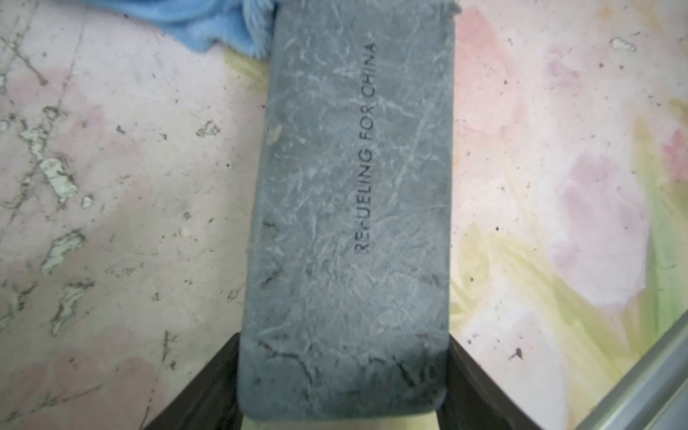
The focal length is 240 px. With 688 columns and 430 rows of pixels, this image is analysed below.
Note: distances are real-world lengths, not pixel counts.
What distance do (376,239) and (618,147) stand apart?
0.530ft

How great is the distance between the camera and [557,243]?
0.123 metres

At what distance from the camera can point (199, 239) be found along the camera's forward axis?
0.326 ft

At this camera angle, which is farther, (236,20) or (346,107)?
(236,20)

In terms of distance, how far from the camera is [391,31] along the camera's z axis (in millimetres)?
82

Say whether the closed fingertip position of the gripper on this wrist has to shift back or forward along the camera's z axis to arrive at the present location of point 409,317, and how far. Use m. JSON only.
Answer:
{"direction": "back", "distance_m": 0.021}

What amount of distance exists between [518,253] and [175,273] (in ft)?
0.513

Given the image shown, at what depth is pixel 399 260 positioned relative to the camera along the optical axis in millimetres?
75

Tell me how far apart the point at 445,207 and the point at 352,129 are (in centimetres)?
3.9

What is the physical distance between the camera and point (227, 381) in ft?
0.253

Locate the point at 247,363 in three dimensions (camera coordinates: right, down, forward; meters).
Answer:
(-0.025, 0.040, 0.067)

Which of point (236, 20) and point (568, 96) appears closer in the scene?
point (236, 20)

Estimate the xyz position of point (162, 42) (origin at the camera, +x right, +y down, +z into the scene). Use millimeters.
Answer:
(-77, -68, 104)

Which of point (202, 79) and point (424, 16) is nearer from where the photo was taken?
point (424, 16)

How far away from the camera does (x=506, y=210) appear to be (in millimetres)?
121

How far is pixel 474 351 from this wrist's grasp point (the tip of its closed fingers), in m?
0.066

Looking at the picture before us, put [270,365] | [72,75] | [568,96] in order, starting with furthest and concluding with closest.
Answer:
[568,96] → [72,75] → [270,365]

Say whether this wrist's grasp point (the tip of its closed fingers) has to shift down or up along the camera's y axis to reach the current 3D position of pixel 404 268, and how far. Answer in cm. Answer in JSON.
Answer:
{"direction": "up", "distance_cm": 3.4}

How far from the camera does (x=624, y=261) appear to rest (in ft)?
0.421

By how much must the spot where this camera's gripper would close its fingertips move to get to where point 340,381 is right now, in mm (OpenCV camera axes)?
(0, -5, -26)

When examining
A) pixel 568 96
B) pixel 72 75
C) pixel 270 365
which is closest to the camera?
pixel 270 365

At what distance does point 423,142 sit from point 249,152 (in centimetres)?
7.2

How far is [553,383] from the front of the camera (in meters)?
0.116

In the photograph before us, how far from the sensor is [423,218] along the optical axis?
78mm

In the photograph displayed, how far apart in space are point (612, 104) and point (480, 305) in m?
0.133

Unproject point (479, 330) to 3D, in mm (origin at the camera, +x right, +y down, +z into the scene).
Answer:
(66, 53, 113)
